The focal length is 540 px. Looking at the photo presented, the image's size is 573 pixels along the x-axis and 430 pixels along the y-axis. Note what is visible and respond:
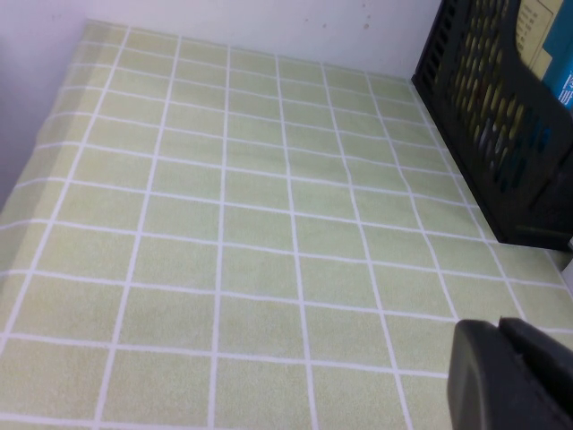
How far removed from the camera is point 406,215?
1.296ft

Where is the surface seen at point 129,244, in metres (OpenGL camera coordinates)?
(-0.089, -0.013, -0.307)

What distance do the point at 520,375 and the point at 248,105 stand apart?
403 mm

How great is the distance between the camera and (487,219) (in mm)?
415

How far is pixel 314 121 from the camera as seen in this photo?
1.547 ft

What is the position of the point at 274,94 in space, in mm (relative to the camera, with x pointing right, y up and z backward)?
(-12, 114, -491)

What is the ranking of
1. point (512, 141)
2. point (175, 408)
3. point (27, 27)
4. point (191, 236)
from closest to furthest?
point (175, 408)
point (191, 236)
point (512, 141)
point (27, 27)

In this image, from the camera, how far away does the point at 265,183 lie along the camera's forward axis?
0.38m

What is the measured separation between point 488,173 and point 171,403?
0.985ft

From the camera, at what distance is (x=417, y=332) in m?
0.31

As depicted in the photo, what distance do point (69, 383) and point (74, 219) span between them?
0.11 meters

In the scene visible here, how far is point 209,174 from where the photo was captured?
376 mm

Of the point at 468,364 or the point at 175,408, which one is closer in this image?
the point at 468,364

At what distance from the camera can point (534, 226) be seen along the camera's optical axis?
1.276 ft

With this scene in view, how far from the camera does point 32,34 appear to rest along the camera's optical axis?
51.9cm

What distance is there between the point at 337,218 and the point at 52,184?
0.18 metres

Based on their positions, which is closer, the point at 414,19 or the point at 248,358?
the point at 248,358

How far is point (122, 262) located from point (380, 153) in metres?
0.24

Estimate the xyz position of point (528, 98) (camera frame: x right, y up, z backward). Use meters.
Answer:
(0.171, 0.086, -0.390)

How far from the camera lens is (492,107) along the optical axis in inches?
17.01

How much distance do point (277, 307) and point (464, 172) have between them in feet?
0.78

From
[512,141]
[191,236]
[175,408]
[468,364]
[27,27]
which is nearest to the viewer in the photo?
[468,364]

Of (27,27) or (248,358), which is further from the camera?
(27,27)
